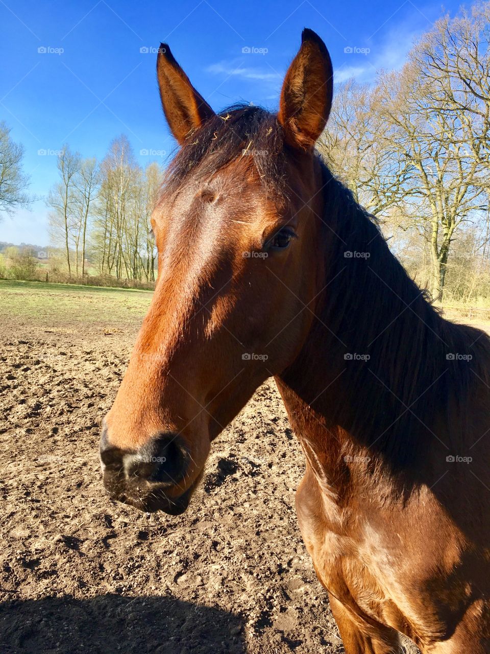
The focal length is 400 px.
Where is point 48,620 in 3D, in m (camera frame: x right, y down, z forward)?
(-1.41, 2.10, 2.90)

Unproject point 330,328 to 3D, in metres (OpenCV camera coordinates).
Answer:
(0.41, 0.01, 1.94)

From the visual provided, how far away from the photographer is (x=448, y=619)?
1.79m

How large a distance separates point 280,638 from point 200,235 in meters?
2.96

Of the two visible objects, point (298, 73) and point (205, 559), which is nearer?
point (298, 73)

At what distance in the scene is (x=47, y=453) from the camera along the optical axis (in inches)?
209

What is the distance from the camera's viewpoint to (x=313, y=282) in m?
1.87

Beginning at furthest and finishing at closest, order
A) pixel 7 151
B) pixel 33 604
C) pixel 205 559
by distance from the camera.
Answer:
pixel 7 151
pixel 205 559
pixel 33 604

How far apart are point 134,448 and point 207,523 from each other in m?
3.20

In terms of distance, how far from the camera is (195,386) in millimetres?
1454

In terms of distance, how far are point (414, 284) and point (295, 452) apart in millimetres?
4022

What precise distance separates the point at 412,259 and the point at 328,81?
667 inches

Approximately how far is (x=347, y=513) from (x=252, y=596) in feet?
5.85

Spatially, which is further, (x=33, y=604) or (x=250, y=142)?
(x=33, y=604)

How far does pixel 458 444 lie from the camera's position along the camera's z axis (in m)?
1.95

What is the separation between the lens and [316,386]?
196 cm

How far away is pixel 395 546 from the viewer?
6.02 ft

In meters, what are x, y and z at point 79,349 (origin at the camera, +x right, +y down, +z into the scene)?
(-4.14, 0.56, 10.09)

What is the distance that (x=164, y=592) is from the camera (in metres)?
3.22

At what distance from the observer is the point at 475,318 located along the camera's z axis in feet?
54.9

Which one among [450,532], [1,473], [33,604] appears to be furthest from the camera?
[1,473]

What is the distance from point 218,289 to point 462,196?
18.1m

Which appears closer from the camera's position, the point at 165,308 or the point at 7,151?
the point at 165,308
